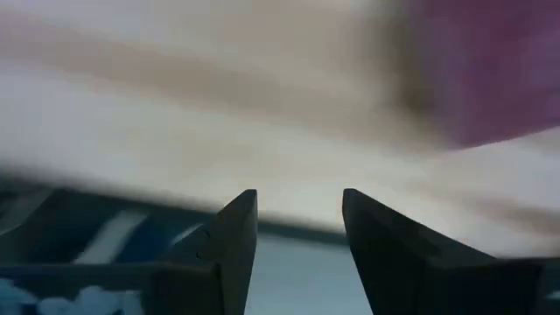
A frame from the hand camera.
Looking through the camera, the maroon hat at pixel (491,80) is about 15.5 cm away.
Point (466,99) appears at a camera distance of 16.2 cm.
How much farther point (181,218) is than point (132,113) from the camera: 4.2 cm.
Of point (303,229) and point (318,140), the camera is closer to point (318,140).
